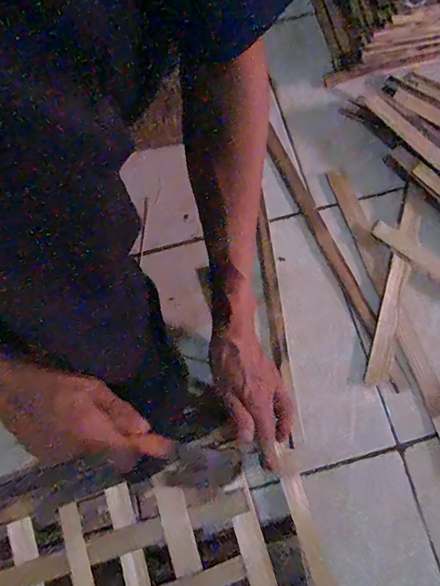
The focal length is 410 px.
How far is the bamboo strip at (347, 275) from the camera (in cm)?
52.7
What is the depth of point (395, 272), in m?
0.511
